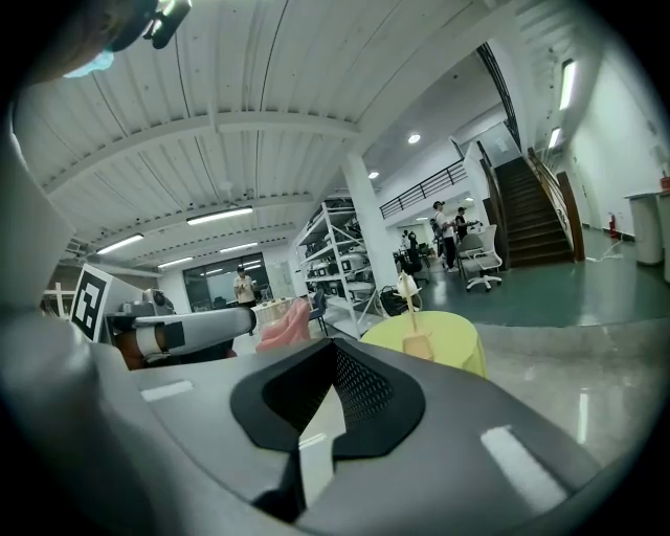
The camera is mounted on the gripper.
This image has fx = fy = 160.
Give me the range from the camera to the point at (440, 289).
A) 0.56 meters B) 2.39 meters C) 1.16 meters D) 0.27 meters
B
I'd like to know which is nearer the camera: the container @ (418, 347) or the point at (361, 137).
A) the point at (361, 137) B) the container @ (418, 347)
B
How far back from the yellow table @ (450, 338) is the point at (216, 237) along the optical axis?
A) 9.45 meters B) 5.84 meters C) 3.61 meters
C
